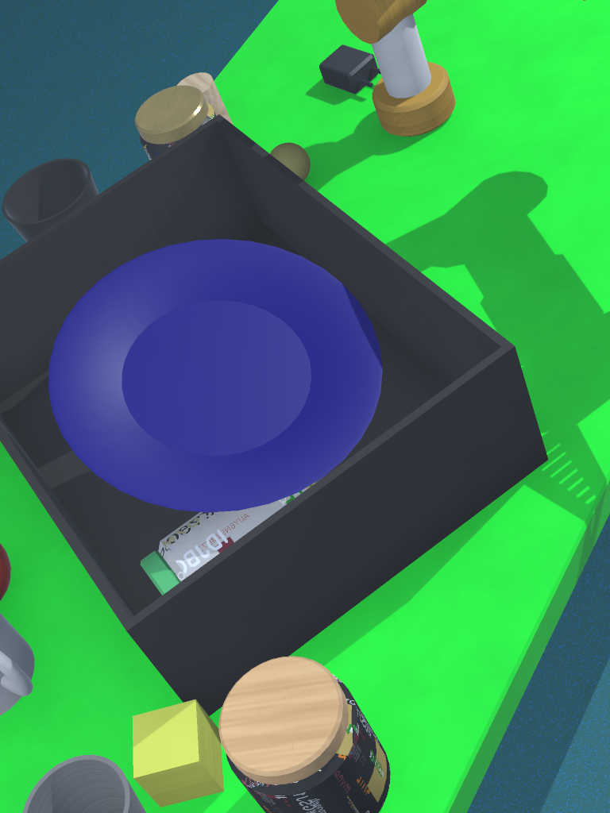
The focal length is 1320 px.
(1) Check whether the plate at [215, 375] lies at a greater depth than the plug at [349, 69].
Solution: No
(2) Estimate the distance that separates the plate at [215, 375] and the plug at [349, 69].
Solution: Straight line: 18.1 in.
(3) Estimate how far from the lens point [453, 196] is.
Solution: Depth: 44.8 in.
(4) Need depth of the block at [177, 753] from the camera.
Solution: I'd say 32.1 in.
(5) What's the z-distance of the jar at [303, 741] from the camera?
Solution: Maybe 28.8 in.
